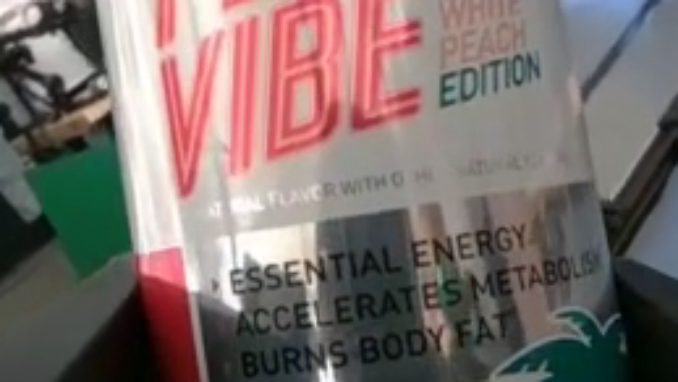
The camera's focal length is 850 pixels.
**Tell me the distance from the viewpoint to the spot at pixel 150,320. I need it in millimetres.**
89 mm.

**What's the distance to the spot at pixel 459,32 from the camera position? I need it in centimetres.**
8.3 cm.

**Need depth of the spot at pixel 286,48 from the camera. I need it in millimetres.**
81 mm.

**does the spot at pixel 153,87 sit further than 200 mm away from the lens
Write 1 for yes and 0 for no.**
0

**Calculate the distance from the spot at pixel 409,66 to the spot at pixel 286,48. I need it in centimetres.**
1.2 cm.

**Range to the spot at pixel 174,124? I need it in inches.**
3.4 in.

